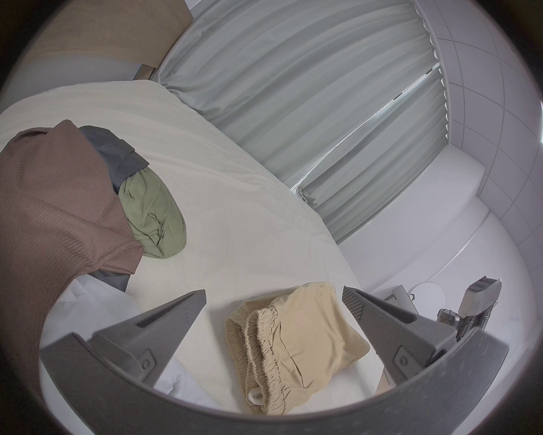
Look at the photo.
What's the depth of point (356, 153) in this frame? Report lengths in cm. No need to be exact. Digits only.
121
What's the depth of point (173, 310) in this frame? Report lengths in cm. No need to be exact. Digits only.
5
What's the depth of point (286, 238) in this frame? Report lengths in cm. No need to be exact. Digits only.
53
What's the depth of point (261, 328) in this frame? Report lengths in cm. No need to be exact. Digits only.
14
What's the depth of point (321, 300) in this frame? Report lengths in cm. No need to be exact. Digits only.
37
